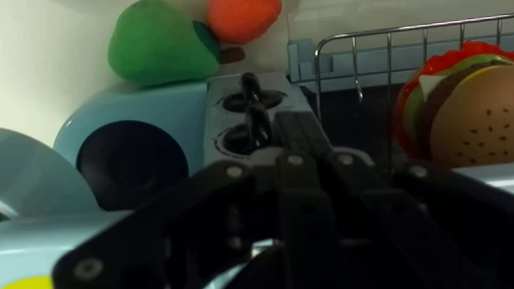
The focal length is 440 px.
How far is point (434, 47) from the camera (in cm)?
34.4
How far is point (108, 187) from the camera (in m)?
0.352
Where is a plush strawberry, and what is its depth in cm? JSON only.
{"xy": [245, 2], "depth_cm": 29.7}
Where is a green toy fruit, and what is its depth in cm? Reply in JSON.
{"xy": [162, 48], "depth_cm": 29.7}
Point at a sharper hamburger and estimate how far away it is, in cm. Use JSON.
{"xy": [481, 114], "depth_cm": 20.8}
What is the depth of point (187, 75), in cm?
31.5
